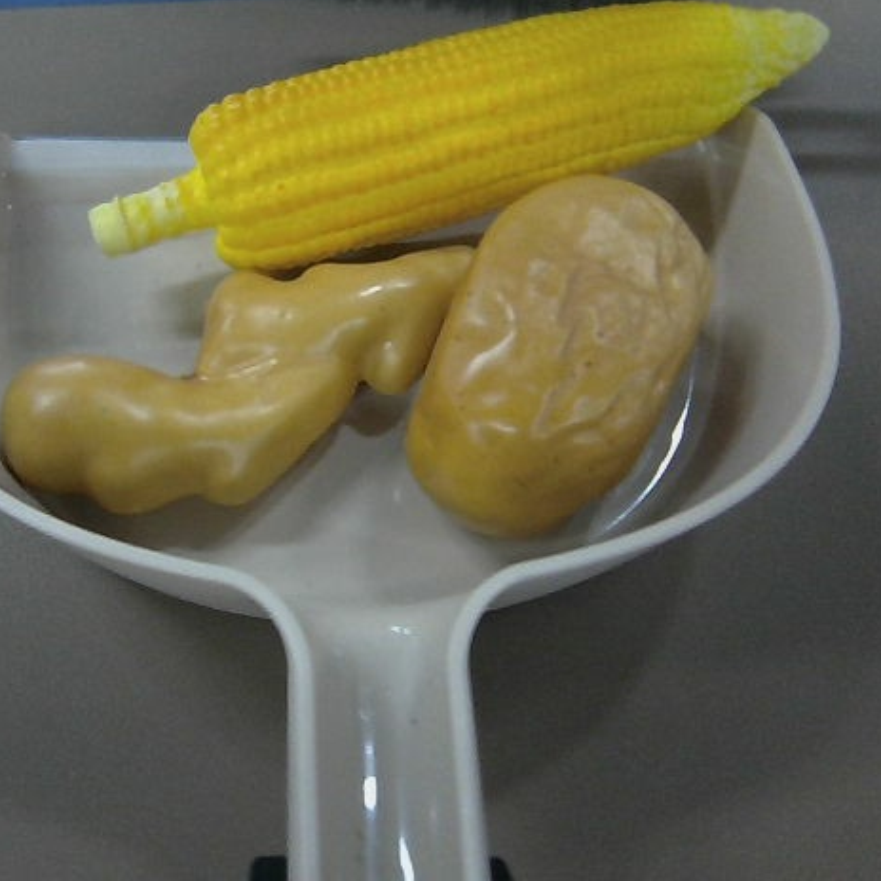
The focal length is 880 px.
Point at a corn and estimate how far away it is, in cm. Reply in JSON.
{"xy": [468, 133], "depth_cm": 22.0}
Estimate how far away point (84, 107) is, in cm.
29.7
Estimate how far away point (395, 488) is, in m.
0.220
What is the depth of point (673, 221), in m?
0.192
